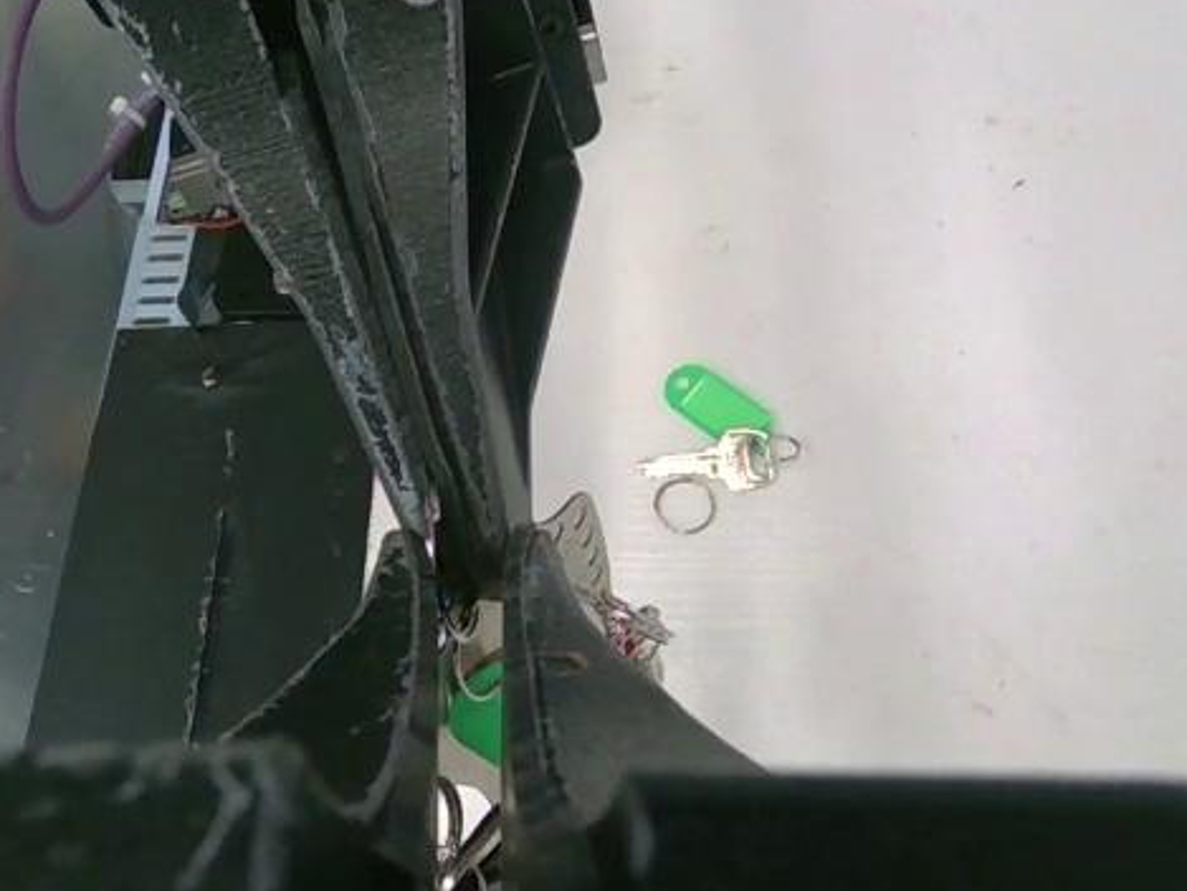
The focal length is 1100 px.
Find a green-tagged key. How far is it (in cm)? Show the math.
Position in the image: (712, 403)
Edge pixels: (671, 373), (746, 429)
Size in pixels = sqrt((746 - 671)^2 + (429 - 373)^2) = 94 px
True size ≈ 3.8 cm
Depth = focal length * true size / size in pixels = 1100 * 3.8 / 94 = 44.5 cm
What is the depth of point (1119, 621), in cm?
38.6
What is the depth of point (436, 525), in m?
0.15
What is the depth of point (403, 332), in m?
0.14
